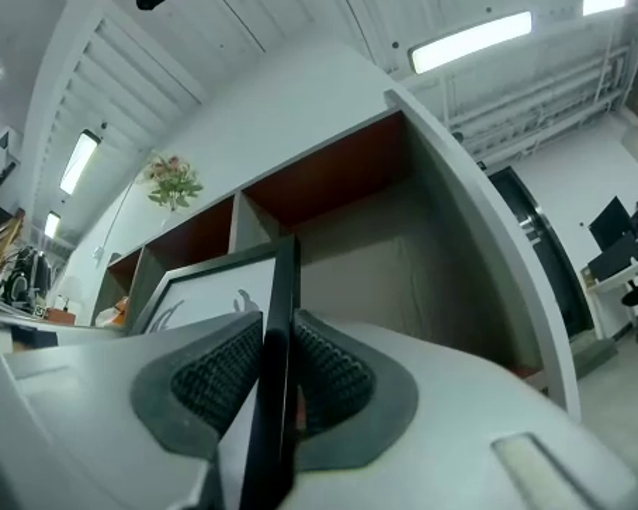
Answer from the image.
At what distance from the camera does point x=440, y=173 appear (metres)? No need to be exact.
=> 0.20 m.
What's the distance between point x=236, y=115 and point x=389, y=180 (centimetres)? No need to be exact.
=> 80 cm.
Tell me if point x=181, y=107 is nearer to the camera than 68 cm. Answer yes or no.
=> No.
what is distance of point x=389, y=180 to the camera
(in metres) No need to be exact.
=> 0.31 m.
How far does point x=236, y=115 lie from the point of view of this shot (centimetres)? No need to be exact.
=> 75 cm.
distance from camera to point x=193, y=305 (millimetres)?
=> 143 mm.
